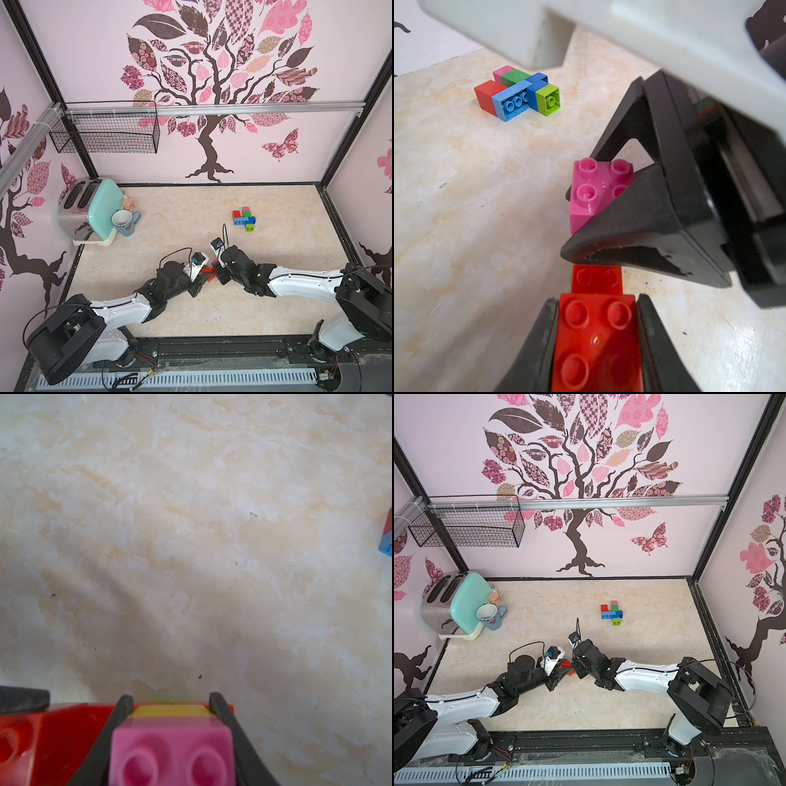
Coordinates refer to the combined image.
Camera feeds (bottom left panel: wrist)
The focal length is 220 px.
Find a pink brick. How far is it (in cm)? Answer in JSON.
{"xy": [172, 754], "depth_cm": 5.5}
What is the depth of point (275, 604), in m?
0.20
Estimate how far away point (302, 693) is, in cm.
16.9
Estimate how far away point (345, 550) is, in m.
0.22
